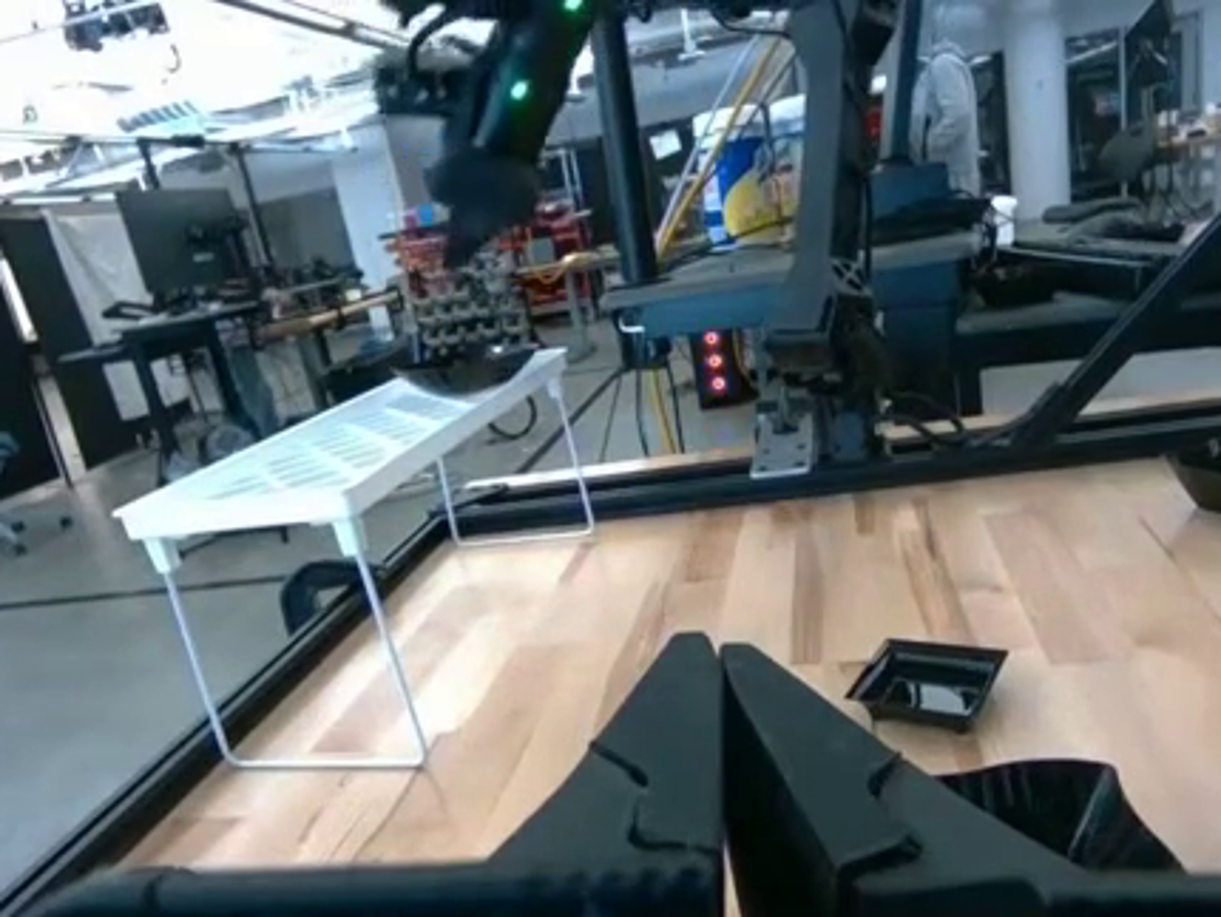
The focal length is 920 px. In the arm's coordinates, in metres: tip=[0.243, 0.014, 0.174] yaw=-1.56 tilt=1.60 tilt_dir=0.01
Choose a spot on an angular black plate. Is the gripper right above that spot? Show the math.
Angular black plate: pixel (929, 679)
Where the gripper would land: below the image
Gap right in the image ≈ 0.091 m
Gap up in the image ≈ 0.285 m
Image right, in the arm's axes = (cos(yaw), sin(yaw)) = (cos(-1.56), sin(-1.56)) = (0.011, -1.000)
Image up, in the arm's axes = (-sin(yaw), cos(yaw)) = (1.000, 0.011)
Move = gap right · image right + gap up · image up = 0.091 · (0.011, -1.000) + 0.285 · (1.000, 0.011) = (0.286, -0.088) m
Target = tip + move = (0.243, 0.014) + (0.286, -0.088) = (0.529, -0.074) m
Distance to move = √(0.286² + (-0.088)²) = 0.299 m
Lined up (within 0.02 m)? 0.299 ≥ 0.02, so no
